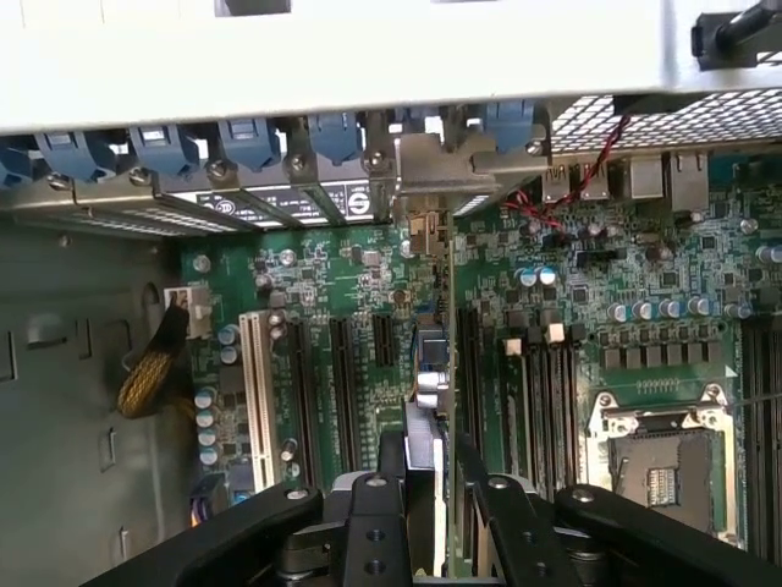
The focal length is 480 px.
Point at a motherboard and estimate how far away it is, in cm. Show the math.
Position in the image: (606, 335)
Opposite edges: (190, 350), (761, 350)
Span in pixels = 761 - 190 = 571 px
Actual span: about 28.2 cm
Distance = focal length * actual span / span in pixels = 480 * 28.2 / 571 = 23.7 cm
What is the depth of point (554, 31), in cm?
8.1
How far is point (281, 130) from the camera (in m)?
0.12
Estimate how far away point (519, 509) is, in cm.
9.4
